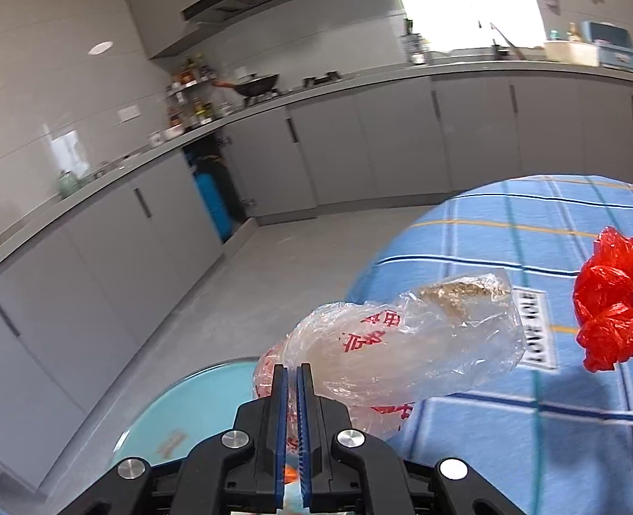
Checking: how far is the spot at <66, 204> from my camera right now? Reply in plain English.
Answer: The distance between the lens and the spot at <66, 204> is 94.4cm.
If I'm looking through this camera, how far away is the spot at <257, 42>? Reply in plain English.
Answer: In this image, the depth of the spot at <257, 42> is roughly 205.7cm.
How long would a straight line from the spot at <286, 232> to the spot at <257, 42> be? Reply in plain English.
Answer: A straight line from the spot at <286, 232> to the spot at <257, 42> would be 146.4cm long.
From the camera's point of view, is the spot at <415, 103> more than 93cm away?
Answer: Yes
